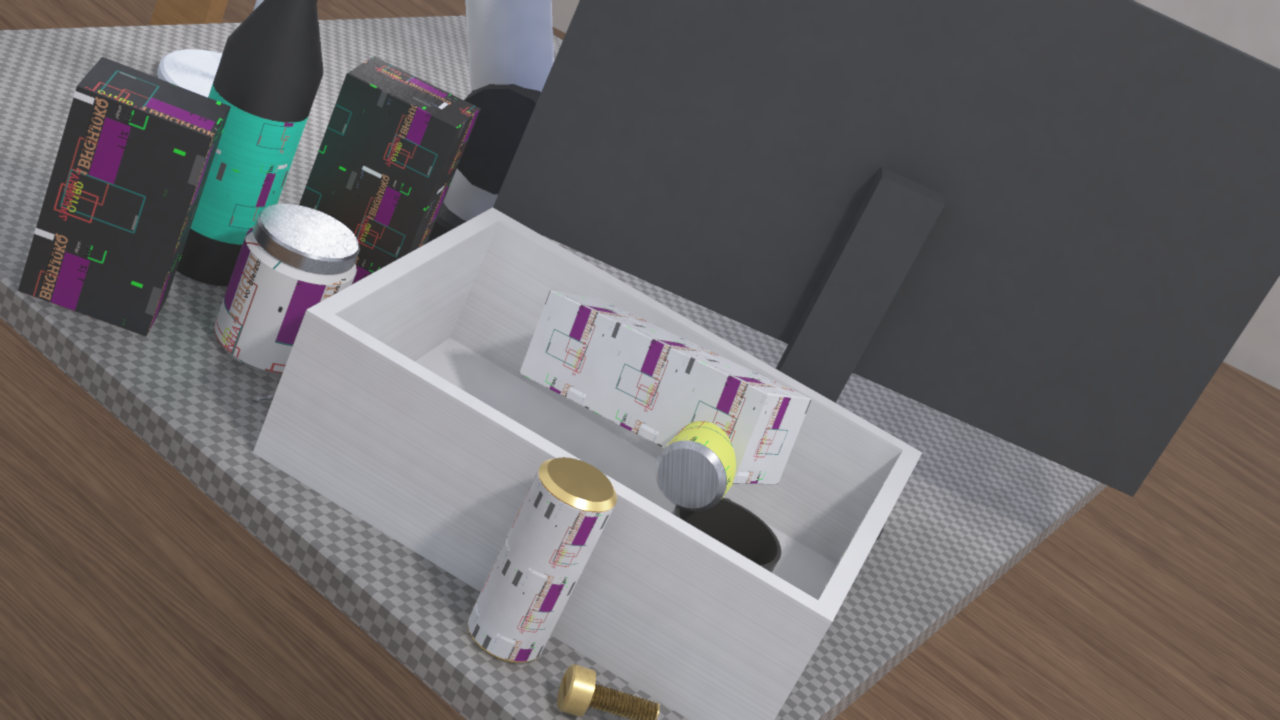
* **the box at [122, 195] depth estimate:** 4.0 feet
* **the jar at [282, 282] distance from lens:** 4.1 feet
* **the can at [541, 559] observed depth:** 3.5 feet
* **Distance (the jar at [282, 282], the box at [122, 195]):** 0.4 feet
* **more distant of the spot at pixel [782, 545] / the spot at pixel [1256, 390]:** the spot at pixel [1256, 390]
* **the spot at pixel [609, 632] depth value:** 3.7 feet
